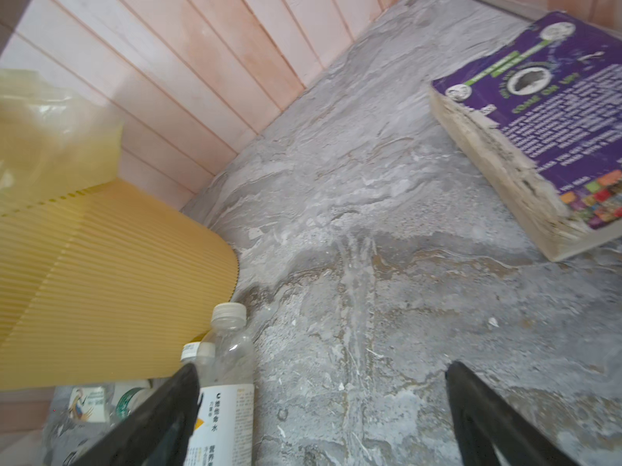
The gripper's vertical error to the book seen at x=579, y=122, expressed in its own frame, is 6.6 centimeters up.
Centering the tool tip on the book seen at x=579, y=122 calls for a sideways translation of 19.7 centimeters to the right.
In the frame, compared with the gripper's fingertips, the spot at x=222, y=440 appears lower.
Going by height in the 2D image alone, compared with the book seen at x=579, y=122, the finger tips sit lower.
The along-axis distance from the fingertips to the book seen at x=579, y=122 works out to 14.4 centimeters.
